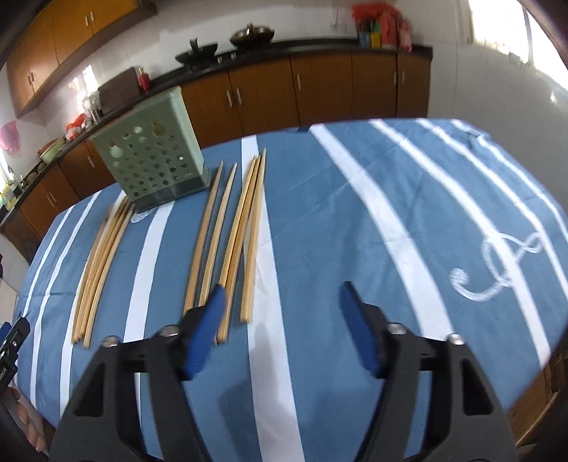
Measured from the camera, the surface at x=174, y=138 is 0.228 m away.
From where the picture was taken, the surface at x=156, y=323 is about 0.163 m away.
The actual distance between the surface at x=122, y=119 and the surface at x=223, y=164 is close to 0.180 m.
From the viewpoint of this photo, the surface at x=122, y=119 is 0.182 m away.
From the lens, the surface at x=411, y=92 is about 1.254 m away.
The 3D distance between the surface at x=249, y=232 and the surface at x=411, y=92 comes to 1.828 m.
